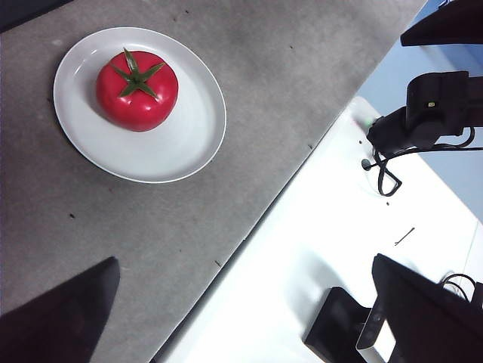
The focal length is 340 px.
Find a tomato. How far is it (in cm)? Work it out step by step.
Position in the image: (136, 85)
Endpoints: (108, 118), (164, 62)
Span in pixels = sqrt((164 - 108)**2 + (118 - 62)**2) = 79 px
Real span ~ 8.2 cm
Distance from the camera = focal length * real span / span in pixels = 340 * 8.2 / 79 = 35.3 cm
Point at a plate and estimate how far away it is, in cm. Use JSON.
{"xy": [164, 154], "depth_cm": 39.2}
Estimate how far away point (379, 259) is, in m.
0.116
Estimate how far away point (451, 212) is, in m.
0.607
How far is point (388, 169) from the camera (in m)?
0.562
